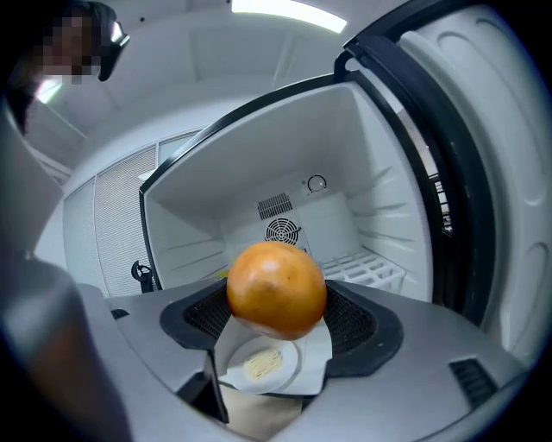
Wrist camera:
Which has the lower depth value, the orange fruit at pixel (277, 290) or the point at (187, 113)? The orange fruit at pixel (277, 290), by the look of it.
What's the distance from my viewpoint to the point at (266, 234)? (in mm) 325 millimetres, roughly.
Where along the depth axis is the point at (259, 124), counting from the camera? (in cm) Somewhere near 13.5 centimetres.
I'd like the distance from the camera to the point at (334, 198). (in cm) Its depth is about 28.5 centimetres.
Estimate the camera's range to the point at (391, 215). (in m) Maybe 0.127 metres.
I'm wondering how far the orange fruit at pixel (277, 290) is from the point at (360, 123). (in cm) Close to 17.9 centimetres.
